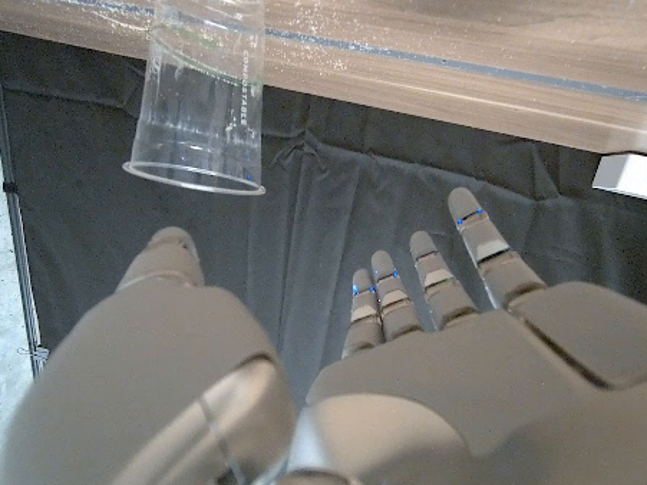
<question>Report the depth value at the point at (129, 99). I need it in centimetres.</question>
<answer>71.2 cm</answer>
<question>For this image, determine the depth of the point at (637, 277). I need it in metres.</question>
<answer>0.452 m</answer>
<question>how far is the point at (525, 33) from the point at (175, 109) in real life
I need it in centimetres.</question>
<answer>21.4 cm</answer>
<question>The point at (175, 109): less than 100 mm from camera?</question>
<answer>no</answer>
